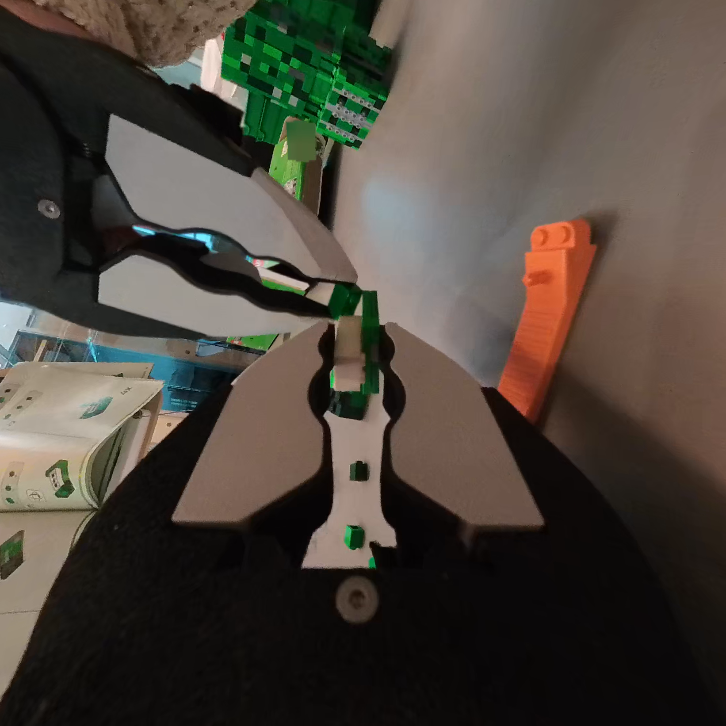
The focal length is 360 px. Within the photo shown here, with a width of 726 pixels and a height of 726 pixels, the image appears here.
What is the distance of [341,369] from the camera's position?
13.0cm

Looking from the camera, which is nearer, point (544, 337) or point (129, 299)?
point (544, 337)

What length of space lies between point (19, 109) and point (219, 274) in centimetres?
7.0

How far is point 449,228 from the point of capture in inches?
7.27

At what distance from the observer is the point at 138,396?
1.411ft

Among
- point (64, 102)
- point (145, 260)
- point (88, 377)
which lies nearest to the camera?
point (64, 102)

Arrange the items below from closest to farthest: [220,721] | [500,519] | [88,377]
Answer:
[220,721] → [500,519] → [88,377]

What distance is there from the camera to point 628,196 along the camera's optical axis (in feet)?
0.34

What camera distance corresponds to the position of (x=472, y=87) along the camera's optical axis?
0.19 meters

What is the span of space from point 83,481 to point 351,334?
37.2 cm

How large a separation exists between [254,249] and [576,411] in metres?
0.12

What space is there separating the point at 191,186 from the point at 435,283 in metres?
0.12

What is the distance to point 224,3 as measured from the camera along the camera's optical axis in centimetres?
14.1

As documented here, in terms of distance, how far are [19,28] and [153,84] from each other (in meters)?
0.03

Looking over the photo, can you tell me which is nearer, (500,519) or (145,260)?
(500,519)

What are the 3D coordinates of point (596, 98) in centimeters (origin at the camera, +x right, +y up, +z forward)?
(7.8, 8.9, 11.9)

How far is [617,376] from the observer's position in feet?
0.32

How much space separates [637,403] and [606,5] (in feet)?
0.45

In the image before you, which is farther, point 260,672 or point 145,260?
point 145,260

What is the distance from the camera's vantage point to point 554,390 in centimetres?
11.4

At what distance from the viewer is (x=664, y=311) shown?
3.54 inches

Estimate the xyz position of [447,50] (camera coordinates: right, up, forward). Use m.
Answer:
(0.055, 0.206, 0.228)

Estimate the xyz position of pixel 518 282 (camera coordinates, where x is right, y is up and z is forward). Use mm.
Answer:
(58, 31, 135)
